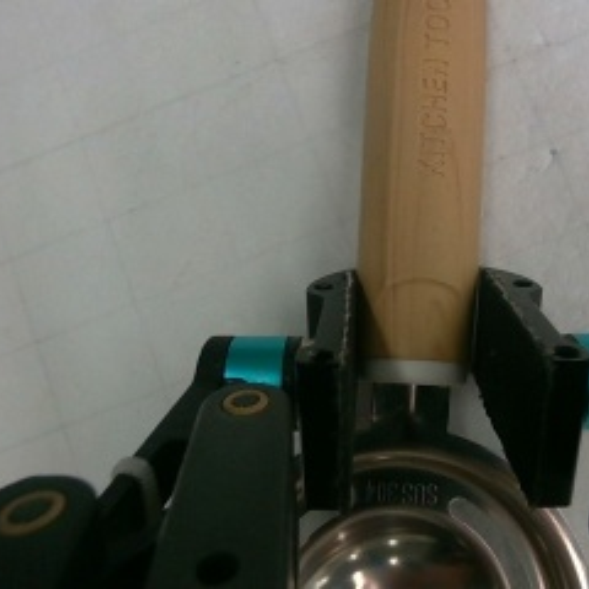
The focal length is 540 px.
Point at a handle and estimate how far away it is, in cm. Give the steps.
Position in the image: (420, 158)
Endpoints: (362, 189), (480, 194)
Apparent size = √((480 - 362)² + (194 - 189)²) = 118 px
Actual size ≈ 1.9 cm
Distance from the camera = focal length × actual size / apparent size = 540 × 1.9 / 118 = 8.7 cm
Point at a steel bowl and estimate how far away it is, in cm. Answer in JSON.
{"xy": [428, 541], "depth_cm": 8.1}
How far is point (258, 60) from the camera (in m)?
0.117
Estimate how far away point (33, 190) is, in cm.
11.8
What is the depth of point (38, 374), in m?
0.114
